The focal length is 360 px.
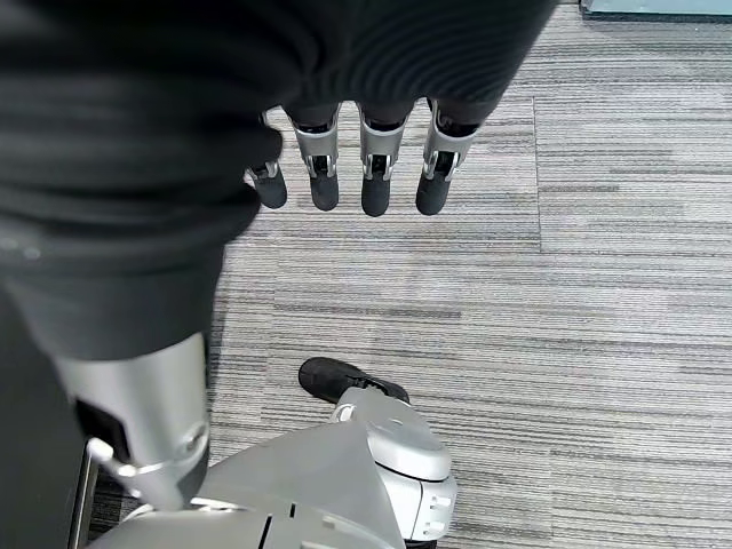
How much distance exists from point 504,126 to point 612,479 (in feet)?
1.919

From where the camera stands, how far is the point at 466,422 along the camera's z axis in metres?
0.554

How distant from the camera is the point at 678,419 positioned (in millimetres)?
514

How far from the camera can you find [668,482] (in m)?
0.500

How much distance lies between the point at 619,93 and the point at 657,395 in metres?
0.509

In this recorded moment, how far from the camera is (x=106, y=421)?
6.6 cm

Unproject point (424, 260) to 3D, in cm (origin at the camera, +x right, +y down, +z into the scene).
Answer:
(13.1, -5.4, 61.7)

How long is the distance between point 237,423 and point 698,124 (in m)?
0.925

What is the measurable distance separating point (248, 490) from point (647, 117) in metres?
0.820

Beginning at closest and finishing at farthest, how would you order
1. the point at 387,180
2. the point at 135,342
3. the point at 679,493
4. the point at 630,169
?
the point at 135,342 < the point at 387,180 < the point at 679,493 < the point at 630,169

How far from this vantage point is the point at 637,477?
1.662 ft

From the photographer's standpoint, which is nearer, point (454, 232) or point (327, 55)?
point (327, 55)

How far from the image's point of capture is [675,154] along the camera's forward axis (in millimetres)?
596

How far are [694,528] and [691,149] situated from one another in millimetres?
579

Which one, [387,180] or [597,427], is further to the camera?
[597,427]

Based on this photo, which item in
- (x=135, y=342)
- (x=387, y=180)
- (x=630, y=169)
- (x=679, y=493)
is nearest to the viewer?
(x=135, y=342)

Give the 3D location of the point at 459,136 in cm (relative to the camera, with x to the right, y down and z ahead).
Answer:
(3.9, -5.4, 12.7)

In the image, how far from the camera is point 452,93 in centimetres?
8.1

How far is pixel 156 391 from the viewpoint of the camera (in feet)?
0.218

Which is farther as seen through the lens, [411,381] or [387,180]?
[411,381]

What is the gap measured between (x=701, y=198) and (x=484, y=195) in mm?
335

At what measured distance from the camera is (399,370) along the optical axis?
58.4 cm

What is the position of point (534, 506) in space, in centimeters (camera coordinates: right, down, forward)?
(26.6, 30.6, 51.8)
